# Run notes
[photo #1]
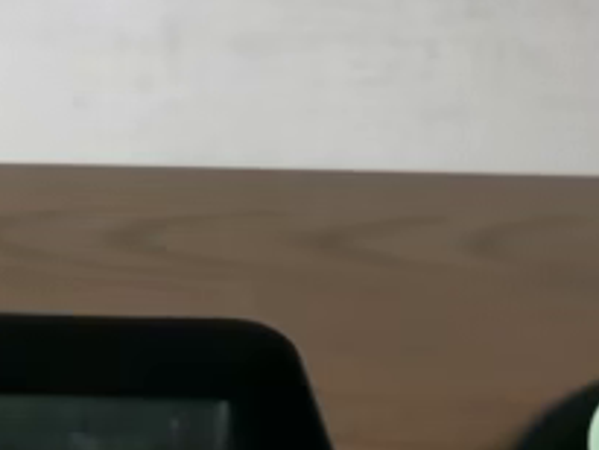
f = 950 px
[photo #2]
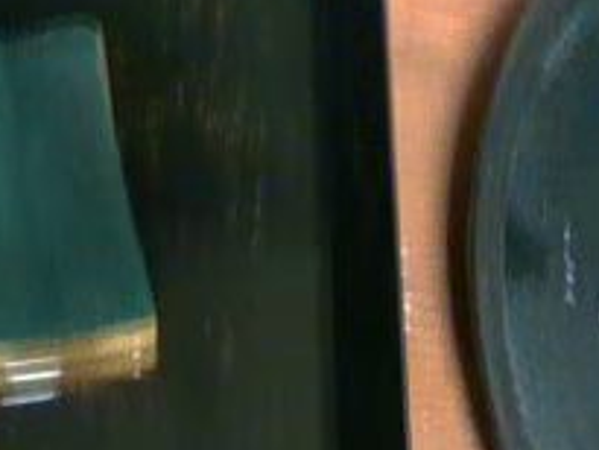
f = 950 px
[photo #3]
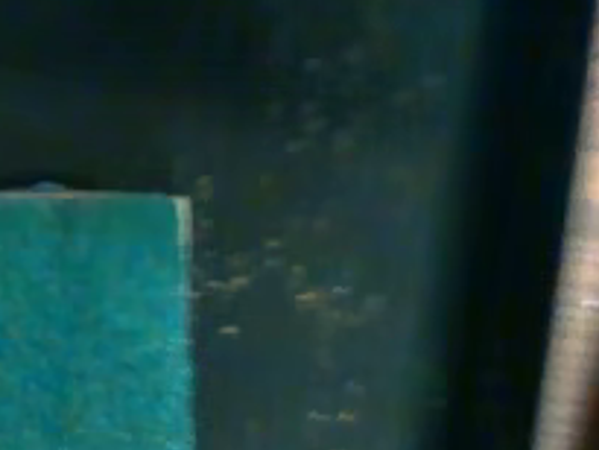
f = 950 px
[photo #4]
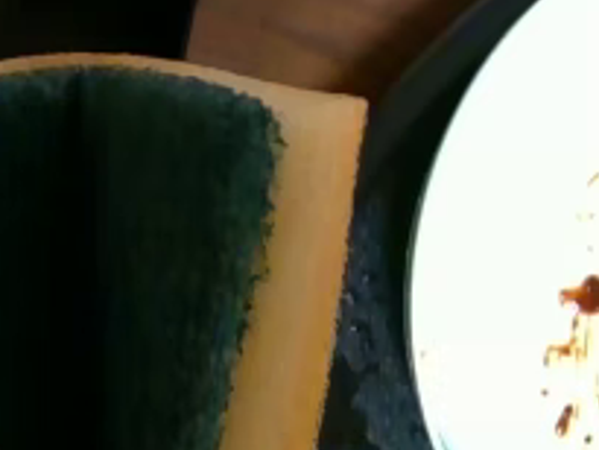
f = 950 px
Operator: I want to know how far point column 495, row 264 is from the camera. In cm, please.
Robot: Along the camera's viewing axis, point column 495, row 264 is 25.7 cm out.
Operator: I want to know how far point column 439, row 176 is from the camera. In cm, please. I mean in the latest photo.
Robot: Point column 439, row 176 has a depth from the camera of 24.5 cm.
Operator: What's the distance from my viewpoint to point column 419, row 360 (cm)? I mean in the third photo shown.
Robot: The depth of point column 419, row 360 is 24.3 cm.
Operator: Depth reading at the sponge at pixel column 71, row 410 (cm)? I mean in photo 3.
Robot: The estimated depth of the sponge at pixel column 71, row 410 from the camera is 18.9 cm.
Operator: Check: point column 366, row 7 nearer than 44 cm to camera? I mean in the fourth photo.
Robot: Yes.
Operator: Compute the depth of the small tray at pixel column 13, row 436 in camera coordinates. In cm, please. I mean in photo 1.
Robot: The range from the camera to the small tray at pixel column 13, row 436 is 35.6 cm.
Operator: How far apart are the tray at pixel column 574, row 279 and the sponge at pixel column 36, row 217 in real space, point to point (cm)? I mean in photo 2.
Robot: The sponge at pixel column 36, row 217 lies at a distance from the tray at pixel column 574, row 279 of about 16.7 cm.
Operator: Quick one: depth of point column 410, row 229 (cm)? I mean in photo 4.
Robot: The estimated depth of point column 410, row 229 from the camera is 25.0 cm.
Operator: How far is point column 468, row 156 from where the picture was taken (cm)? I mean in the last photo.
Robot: Relative to the camera, point column 468, row 156 sits at a depth of 25.1 cm.
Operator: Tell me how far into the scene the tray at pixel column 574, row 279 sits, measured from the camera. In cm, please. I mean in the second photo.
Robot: The distance between the lens and the tray at pixel column 574, row 279 is 31.6 cm.
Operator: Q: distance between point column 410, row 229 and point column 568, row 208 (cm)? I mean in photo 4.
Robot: The direct distance between point column 410, row 229 and point column 568, row 208 works out to 4.2 cm.
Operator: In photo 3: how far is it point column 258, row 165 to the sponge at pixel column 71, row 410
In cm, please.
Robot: The estimated distance from the sponge at pixel column 71, row 410 to point column 258, row 165 is 7.9 cm.
